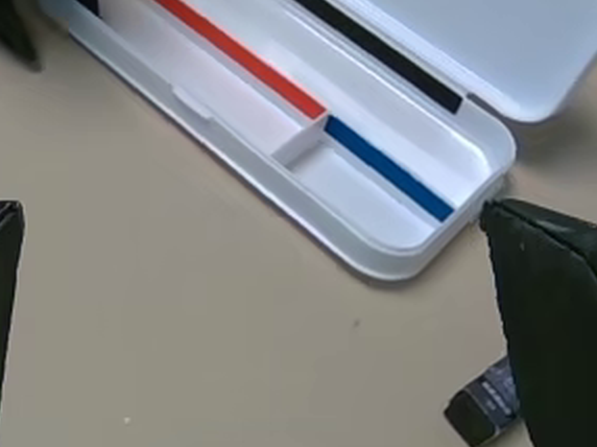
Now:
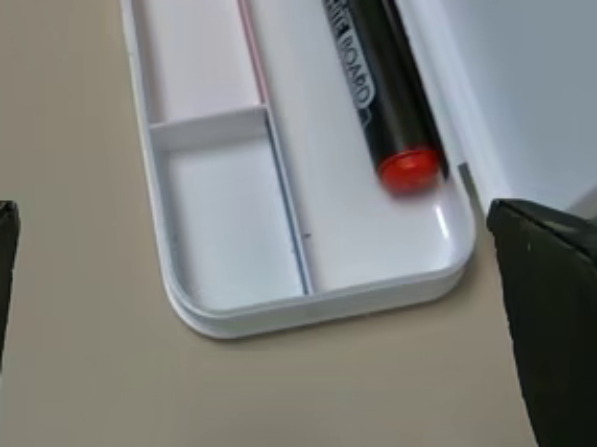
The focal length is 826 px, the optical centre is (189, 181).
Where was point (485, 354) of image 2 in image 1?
[235, 425]
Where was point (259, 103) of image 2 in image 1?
hidden
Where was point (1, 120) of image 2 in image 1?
out of view
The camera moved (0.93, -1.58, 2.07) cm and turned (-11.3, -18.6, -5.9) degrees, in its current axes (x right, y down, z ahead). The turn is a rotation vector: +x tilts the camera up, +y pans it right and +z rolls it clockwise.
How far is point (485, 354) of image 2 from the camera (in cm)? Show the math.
Match in image 1: (235, 425)
Lens distortion: small
Corrected for the turn = (235, 425) rotated by (11.3, 18.6, 5.9) degrees = (493, 283)
Shift in y = 283 - 354 = -71 px
Pixels from centre = 283 - 181 = 102 px
Depth = (focal length · move down - pixels from centre · move ahead) / shift = (826 · (-1.58) - 102 · 2.07) / (-71) = (-1305.08 - 211.14) / (-71) = -1516.22 / (-71) = 21.4 cm
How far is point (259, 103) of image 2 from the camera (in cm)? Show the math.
Match in image 1: hidden, so can't triangulate
Depth ≈ 24.2 cm
